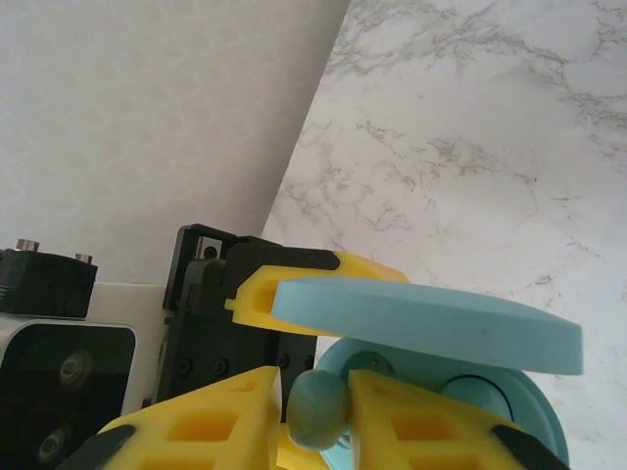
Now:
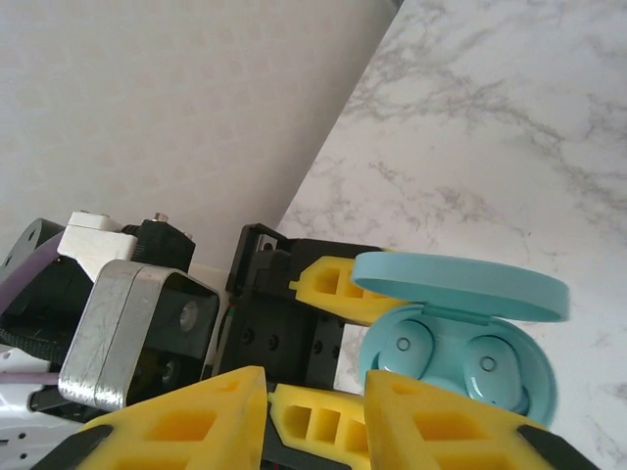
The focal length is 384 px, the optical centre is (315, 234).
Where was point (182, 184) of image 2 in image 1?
[166, 175]
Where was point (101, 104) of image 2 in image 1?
[63, 102]
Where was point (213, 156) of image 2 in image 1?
[193, 140]
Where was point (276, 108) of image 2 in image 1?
[253, 78]
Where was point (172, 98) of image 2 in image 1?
[138, 84]
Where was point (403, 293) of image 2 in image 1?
moved
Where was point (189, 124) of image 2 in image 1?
[162, 110]
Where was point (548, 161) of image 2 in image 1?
[550, 91]
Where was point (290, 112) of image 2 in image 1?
[269, 80]
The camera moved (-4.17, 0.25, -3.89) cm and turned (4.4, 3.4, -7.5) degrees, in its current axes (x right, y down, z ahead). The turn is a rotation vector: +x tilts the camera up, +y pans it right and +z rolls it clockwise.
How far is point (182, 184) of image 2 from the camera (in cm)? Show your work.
Match in image 1: (166, 175)
Lens distortion: small
With the camera's turn undone = (166, 175) rotated by (-4.4, -3.4, 7.5) degrees = (148, 183)
Disparity in x = 148 - 182 = -34 px
Pixels from centre = 148 - 315 = -167 px
Depth = (focal length * move right - pixels from centre * move ahead) / disparity = (384 * (-4.17) - (-167) * (-3.89)) / (-34) = (-1601.28 - 649.63) / (-34) = -2250.91 / (-34) = 66.2 cm
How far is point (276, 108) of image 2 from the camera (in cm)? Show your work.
Match in image 1: (253, 78)
Lens distortion: small
With the camera's turn undone = (253, 78) rotated by (-4.4, -3.4, 7.5) degrees = (250, 102)
Disparity in x = 250 - 276 = -26 px
Pixels from centre = 250 - 315 = -65 px
Depth = (focal length * move right - pixels from centre * move ahead) / disparity = (384 * (-4.17) - (-65) * (-3.89)) / (-26) = (-1601.28 - 252.85) / (-26) = -1854.13 / (-26) = 71.3 cm
